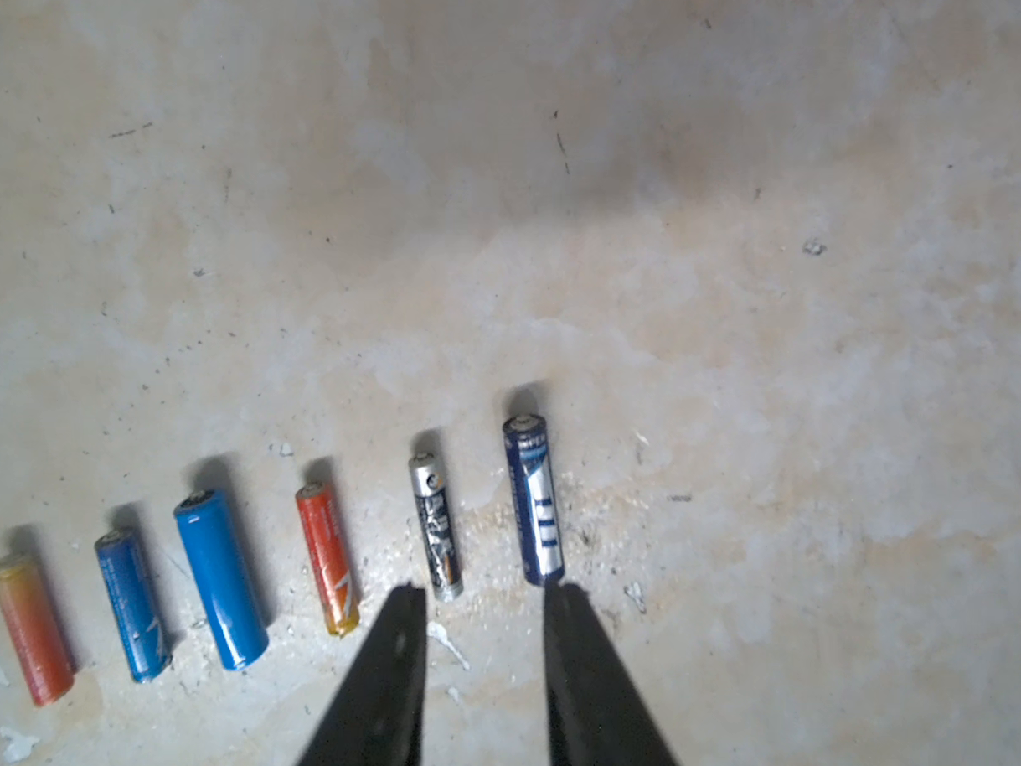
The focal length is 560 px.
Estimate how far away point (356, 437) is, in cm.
17.6
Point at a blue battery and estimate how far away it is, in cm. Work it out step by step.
Location: (202, 511)
Opposite edges: (196, 493), (247, 664)
Size in pixels = √((247 - 196)² + (664 - 493)²) = 178 px
Actual size ≈ 5.1 cm
Distance = focal length · actual size / size in pixels = 560 · 5.1 / 178 = 16.0 cm
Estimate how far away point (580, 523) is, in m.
0.184
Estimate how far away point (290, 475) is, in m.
0.175
